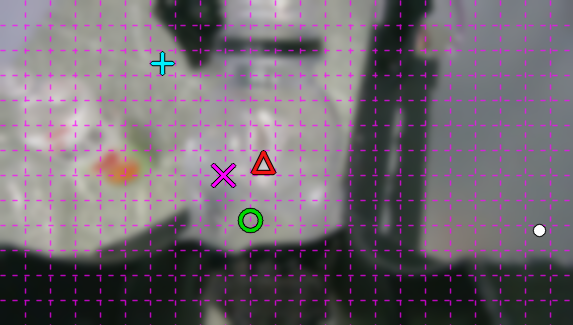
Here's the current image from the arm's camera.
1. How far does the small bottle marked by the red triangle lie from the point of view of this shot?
7.9 cm
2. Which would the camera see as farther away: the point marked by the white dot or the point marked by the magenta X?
the point marked by the white dot
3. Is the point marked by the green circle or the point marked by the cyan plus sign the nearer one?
the point marked by the green circle
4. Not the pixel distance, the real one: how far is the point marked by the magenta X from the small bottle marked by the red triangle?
1.2 cm
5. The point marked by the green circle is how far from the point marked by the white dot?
49.6 cm
